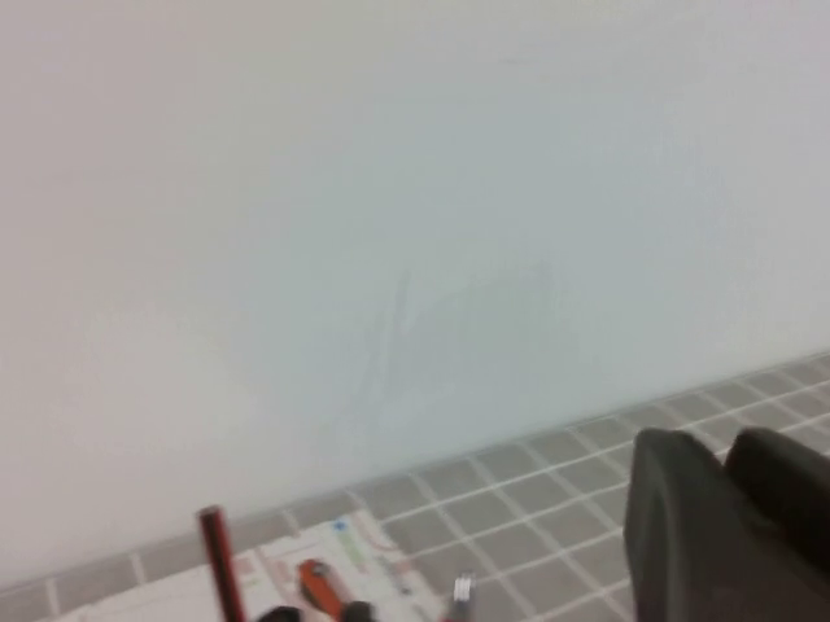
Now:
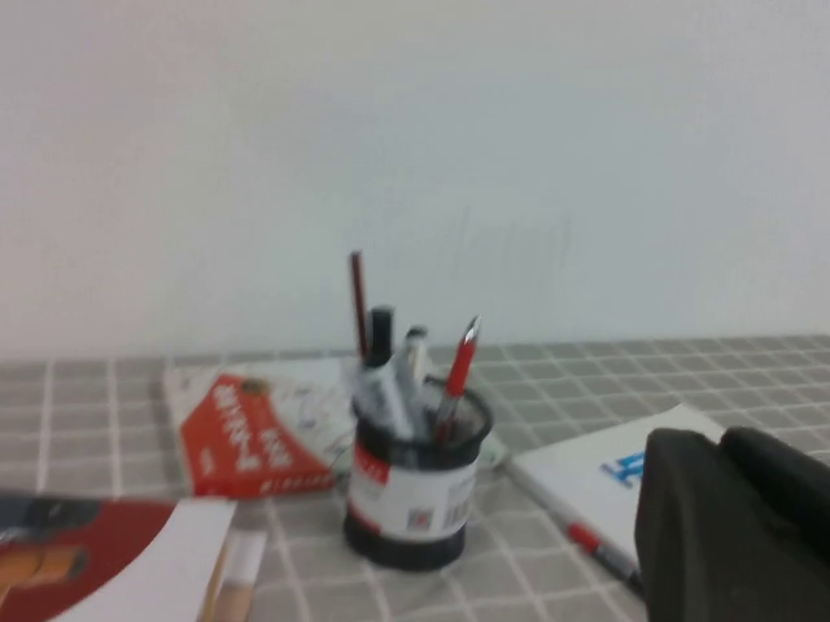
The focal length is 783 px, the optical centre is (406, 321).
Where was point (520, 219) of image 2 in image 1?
[470, 281]
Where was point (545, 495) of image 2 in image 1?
out of view
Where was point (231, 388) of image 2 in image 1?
out of view
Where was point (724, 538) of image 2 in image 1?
on the gripper
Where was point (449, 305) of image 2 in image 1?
[390, 416]
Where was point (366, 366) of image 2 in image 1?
out of view
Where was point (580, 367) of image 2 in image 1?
[586, 471]
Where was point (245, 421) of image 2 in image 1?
out of view
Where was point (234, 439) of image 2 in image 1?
out of view
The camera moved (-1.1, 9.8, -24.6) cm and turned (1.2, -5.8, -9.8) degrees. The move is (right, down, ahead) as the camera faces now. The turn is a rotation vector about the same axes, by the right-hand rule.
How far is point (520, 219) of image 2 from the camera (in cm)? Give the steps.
In image 1: (470, 281)
Lens distortion: small
Without the rotation = (470, 281) rotated by (-1.2, 5.8, 9.8) degrees = (555, 315)
Shift in y = 315 - 219 = 96 px
Pixels from centre = 315 - 321 = -6 px
Depth = (focal length * move down - pixels from centre * move ahead) / shift = (783 * 9.8 - (-6) * (-24.6)) / 96 = (7673.4 - 147.6) / 96 = 7525.8 / 96 = 78.4 cm
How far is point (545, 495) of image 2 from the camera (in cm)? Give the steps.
In image 1: out of view, so can't triangulate
Estimated depth ~ 57.4 cm
